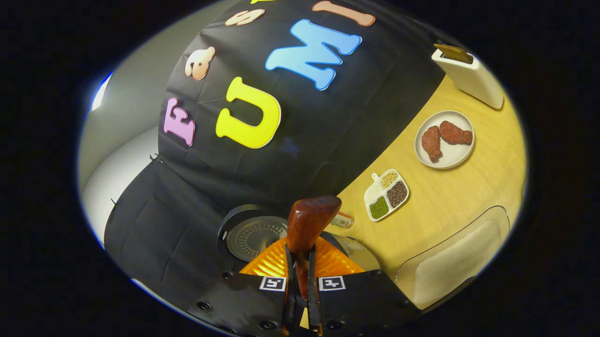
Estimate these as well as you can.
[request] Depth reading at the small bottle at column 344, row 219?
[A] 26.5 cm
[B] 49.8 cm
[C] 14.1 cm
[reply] [B] 49.8 cm
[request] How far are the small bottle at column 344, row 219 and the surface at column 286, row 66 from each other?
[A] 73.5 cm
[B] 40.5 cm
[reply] [A] 73.5 cm
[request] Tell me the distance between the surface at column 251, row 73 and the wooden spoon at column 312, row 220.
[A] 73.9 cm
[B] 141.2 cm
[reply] [A] 73.9 cm
